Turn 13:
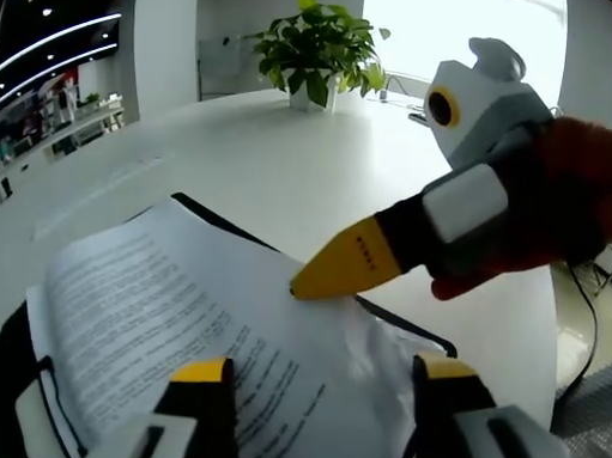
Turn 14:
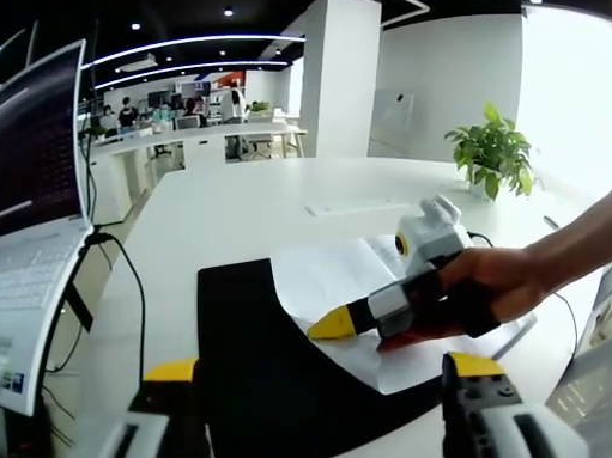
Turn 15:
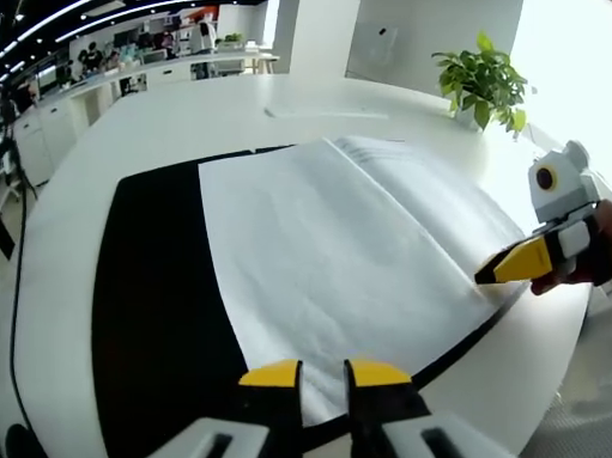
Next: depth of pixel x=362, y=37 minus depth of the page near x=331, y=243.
Depth difference is 2466 mm.

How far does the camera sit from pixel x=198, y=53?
It's 3132 mm away.

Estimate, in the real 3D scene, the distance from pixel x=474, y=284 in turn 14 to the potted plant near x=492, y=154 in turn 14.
~786 mm

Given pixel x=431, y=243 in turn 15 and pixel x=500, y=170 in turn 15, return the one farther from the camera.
Farther: pixel x=500, y=170 in turn 15

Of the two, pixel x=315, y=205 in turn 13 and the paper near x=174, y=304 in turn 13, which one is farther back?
Pixel x=315, y=205 in turn 13 is deeper.

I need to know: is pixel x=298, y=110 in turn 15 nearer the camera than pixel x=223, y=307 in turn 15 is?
No

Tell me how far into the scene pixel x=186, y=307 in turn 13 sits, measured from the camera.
Somewhere near 143 mm.

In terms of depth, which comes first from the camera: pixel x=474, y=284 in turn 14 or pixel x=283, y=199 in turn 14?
It looks like pixel x=474, y=284 in turn 14 is nearer.

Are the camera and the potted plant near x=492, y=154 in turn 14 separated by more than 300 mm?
Yes

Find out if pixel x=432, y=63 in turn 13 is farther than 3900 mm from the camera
No

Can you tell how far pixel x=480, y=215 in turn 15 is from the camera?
It's about 256 mm away.

